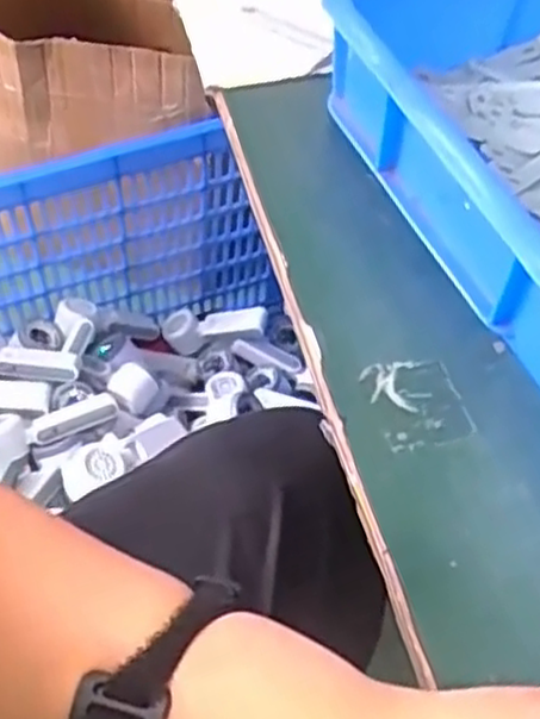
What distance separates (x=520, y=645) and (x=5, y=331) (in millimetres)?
913

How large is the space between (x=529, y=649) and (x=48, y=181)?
29.99 inches

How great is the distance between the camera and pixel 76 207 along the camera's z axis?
1.03 m

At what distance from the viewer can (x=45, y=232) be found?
1.04 metres

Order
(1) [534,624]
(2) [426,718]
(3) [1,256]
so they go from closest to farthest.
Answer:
(2) [426,718] < (1) [534,624] < (3) [1,256]

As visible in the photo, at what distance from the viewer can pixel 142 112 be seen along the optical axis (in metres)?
1.08

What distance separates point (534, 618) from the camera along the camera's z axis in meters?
0.40

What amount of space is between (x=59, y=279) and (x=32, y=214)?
13.7 centimetres

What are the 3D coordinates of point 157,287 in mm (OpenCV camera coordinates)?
(-166, -107, 1239)

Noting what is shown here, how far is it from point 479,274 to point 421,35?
0.601 ft

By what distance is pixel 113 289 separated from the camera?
3.927 feet

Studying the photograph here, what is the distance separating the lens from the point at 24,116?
1.12 meters

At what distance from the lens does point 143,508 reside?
0.61 meters

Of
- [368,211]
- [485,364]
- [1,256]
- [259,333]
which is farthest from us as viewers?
[259,333]

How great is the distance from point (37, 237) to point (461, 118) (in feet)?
2.16

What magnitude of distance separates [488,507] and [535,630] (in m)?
0.06

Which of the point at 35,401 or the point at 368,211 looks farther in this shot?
the point at 35,401

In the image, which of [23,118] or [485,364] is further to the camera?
[23,118]

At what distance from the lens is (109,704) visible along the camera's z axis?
0.30 meters

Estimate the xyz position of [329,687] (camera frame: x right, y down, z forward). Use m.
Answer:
(0.020, 0.113, 0.306)

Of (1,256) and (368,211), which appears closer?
(368,211)

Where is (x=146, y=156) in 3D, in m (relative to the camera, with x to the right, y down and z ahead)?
(-0.152, -0.248, 1.012)

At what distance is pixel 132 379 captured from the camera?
107.7cm
